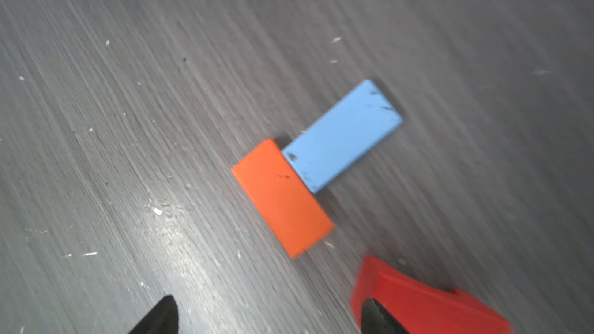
If a sheet were pulled sideways across the picture so it covered the red arch block at column 461, row 331 before the orange block at column 295, row 217, which side would it come from, left or right?
[1] left [2] right
2
If a zoomed-in crop is centered on the red arch block at column 461, row 331 and I want it on the orange block at column 295, row 217 instead, which way do I slide the crop, left or right?
[1] left [2] right
1
